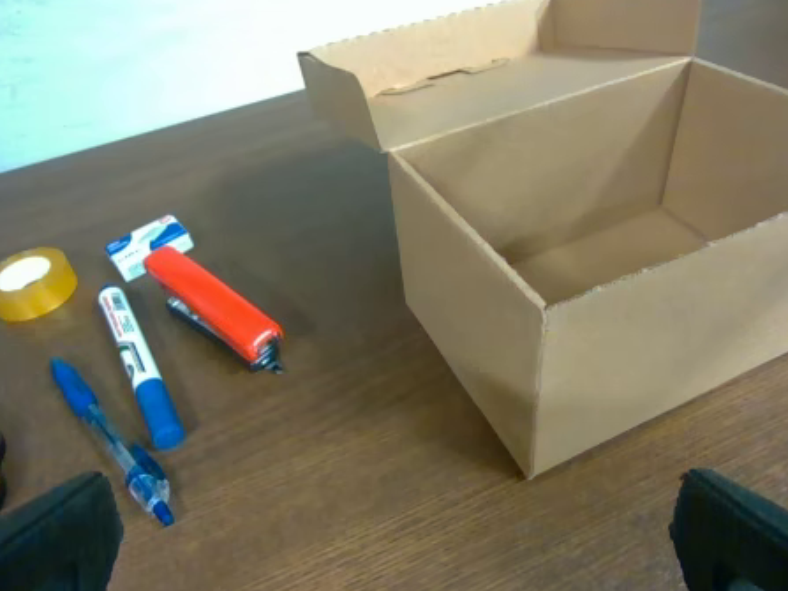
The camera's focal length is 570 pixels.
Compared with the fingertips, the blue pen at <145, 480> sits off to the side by 12 centimeters to the left.
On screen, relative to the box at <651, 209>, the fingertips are lower.
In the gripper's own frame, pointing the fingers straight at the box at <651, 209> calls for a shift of 17 centimeters to the right and 4 centimeters down.
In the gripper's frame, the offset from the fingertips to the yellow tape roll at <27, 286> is 24 centimeters to the left, 8 centimeters down and 26 centimeters forward.
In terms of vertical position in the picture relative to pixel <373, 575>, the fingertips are further up.
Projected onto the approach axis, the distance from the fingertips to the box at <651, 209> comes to 30 centimeters.
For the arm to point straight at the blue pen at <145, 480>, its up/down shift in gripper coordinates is 12 centimeters down.
